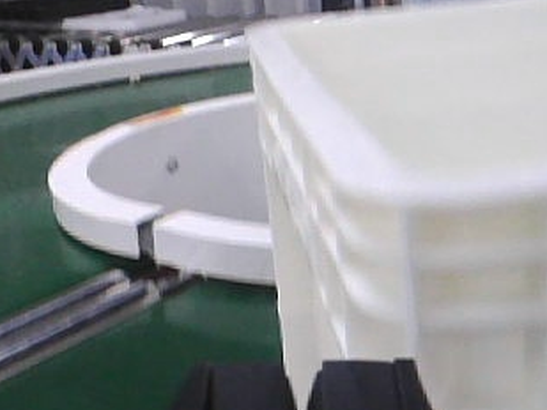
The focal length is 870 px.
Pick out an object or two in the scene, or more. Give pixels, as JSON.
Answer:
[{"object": "white ring hub", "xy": [163, 193]}]

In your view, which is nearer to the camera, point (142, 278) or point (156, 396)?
point (156, 396)

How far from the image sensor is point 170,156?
3.767 feet

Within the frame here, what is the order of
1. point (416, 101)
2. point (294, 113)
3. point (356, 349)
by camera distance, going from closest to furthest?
1. point (356, 349)
2. point (294, 113)
3. point (416, 101)

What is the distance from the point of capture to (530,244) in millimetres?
167

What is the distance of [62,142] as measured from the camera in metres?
1.232

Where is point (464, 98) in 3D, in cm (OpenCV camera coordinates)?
(9.6, -5.4, 43.6)

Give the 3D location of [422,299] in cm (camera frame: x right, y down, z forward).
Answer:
(2.9, 1.9, 17.0)

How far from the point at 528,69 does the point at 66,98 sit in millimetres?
1217

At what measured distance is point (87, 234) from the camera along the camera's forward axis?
79.6cm

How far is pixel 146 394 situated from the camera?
1.812 ft

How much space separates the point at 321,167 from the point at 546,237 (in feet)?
0.176

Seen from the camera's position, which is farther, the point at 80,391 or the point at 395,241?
the point at 80,391

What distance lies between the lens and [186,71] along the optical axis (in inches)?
67.74

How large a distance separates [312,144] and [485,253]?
0.060 metres

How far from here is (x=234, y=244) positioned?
0.677 metres

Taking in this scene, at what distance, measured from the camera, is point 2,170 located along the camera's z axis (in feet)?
3.677

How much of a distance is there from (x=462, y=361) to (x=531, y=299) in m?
0.019
